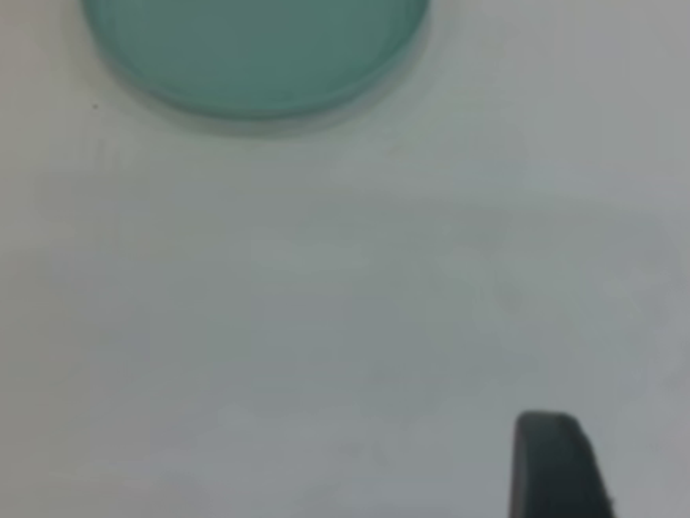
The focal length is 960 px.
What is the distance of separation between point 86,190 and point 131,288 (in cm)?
6.6

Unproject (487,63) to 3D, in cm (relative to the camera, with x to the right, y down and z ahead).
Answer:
(8.3, -11.4, 56.2)

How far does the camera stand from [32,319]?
0.471 metres

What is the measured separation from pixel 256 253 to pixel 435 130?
0.126 metres

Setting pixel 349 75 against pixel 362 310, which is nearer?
pixel 362 310

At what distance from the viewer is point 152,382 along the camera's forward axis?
45.7 cm

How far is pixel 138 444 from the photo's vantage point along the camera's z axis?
442 mm

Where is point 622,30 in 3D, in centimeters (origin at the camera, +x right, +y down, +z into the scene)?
(16.7, -13.7, 57.8)

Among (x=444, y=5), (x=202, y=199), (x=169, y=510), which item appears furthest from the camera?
(x=444, y=5)

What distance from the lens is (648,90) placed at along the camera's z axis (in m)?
0.555

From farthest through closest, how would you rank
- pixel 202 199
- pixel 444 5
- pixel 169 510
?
pixel 444 5 > pixel 202 199 > pixel 169 510

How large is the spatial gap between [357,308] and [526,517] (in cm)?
38.1

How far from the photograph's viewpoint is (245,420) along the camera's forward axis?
1.473ft

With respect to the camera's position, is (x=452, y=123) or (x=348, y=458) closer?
(x=348, y=458)

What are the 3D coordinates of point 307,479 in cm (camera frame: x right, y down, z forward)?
(-1.7, 10.0, 43.6)

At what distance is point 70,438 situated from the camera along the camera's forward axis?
44.2 cm

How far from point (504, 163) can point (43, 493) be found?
0.944ft

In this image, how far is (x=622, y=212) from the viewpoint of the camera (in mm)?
513

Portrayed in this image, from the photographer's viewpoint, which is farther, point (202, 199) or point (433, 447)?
point (202, 199)

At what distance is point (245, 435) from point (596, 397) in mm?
167

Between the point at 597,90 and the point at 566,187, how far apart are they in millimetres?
72

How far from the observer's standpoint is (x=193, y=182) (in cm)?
51.4

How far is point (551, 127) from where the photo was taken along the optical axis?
54.1 cm
